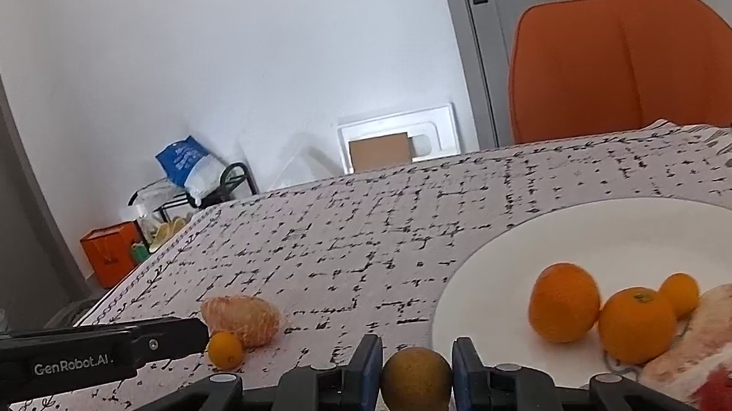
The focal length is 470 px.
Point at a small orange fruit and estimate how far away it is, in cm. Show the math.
Position in the image: (563, 306)
Opposite edges: (549, 341), (579, 266)
Size in pixels = √((579 - 549)² + (341 - 266)²) = 81 px
Real size ≈ 4.0 cm
Depth = focal length · real size / size in pixels = 470 · 4.0 / 81 = 23.2 cm
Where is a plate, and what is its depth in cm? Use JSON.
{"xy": [632, 241], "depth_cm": 26.8}
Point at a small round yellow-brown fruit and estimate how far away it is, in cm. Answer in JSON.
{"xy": [415, 382], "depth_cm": 11.4}
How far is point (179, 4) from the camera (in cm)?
163.9
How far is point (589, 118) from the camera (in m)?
0.695
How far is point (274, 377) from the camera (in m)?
0.270
